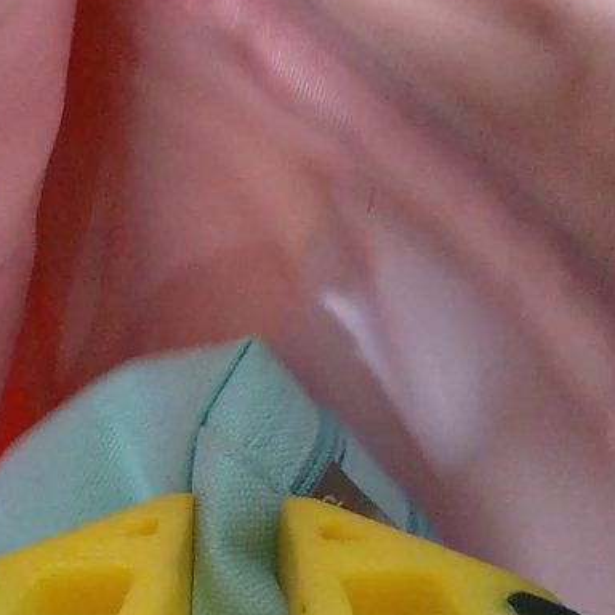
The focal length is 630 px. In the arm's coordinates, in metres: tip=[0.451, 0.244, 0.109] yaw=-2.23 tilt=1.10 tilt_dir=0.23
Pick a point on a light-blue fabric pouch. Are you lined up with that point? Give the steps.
Light-blue fabric pouch: pixel (124, 442)
Going straight down, the gripper lands at: (240, 530)
Error right in the image ≈ -0.013 m
Error up in the image ≈ 0.013 m
Image right, in the arm's axes = (cos(yaw), sin(yaw)) = (cos(-2.23), sin(-2.23)) = (-0.612, -0.790)
Image up, in the arm's axes = (-sin(yaw), cos(yaw)) = (0.790, -0.612)
Move = error right × image right + error up × image up = -0.013 × (-0.612, -0.790) + 0.013 × (0.790, -0.612) = (0.018, 0.002) m
Goal = tip + move = (0.451, 0.244) + (0.018, 0.002) = (0.469, 0.246) m
Distance to move = √(0.018² + 0.002²) = 0.018 m
Lined up (within 0.02 m)? 0.018 < 0.02, so yes
